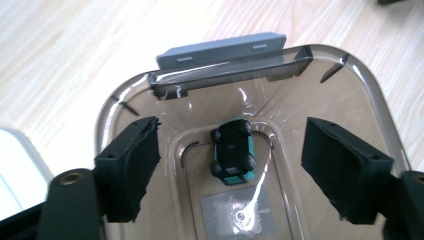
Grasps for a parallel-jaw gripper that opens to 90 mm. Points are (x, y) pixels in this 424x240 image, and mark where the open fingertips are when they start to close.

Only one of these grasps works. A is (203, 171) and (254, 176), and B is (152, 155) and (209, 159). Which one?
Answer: A

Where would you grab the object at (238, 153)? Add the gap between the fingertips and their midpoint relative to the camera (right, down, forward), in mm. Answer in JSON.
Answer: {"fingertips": [[198, 165], [260, 164]], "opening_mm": 61, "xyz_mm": [18, 45, 213]}

